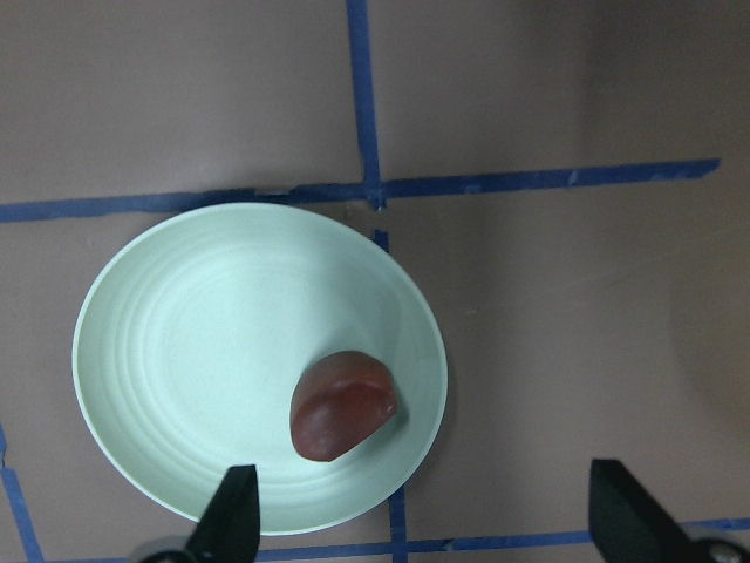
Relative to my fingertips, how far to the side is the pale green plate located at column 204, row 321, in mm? left: 112
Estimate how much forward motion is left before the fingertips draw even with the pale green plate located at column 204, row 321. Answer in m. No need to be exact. 0.15
